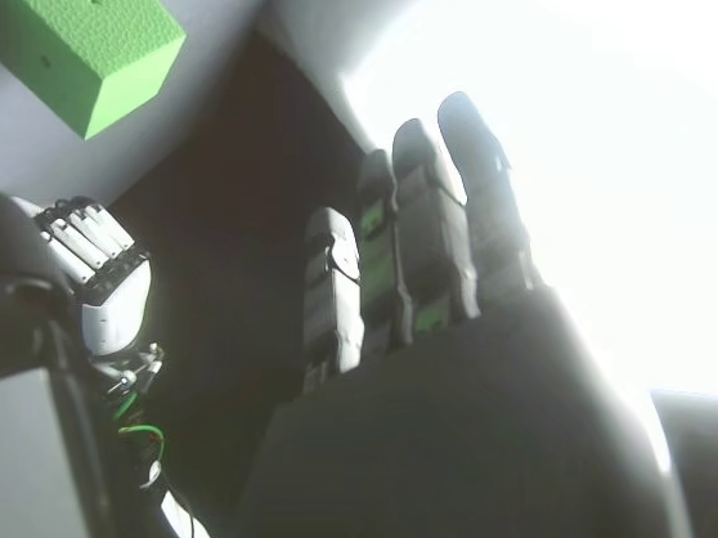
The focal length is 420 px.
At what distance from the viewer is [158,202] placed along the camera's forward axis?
0.862 meters

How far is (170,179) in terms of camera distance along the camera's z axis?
857 millimetres

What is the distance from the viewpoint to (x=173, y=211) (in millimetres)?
860

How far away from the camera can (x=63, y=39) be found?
0.660ft

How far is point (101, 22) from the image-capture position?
0.709 ft

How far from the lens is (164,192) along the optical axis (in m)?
0.860

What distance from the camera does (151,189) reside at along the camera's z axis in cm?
86.1

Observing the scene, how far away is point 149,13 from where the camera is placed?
23.6 centimetres
